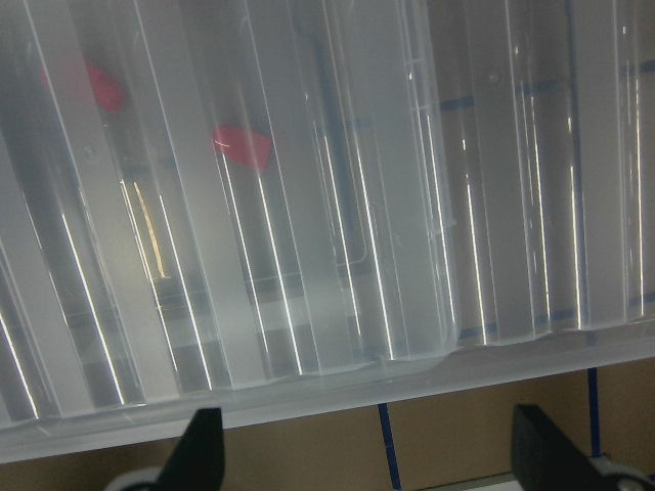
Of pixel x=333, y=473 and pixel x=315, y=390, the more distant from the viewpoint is pixel x=333, y=473.
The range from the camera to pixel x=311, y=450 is 0.541m.
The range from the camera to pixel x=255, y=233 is 0.320m.
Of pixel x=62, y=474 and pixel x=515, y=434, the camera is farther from pixel x=62, y=474.
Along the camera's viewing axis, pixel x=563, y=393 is 0.537m out.
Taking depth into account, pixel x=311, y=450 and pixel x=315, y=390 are 0.252m apart.
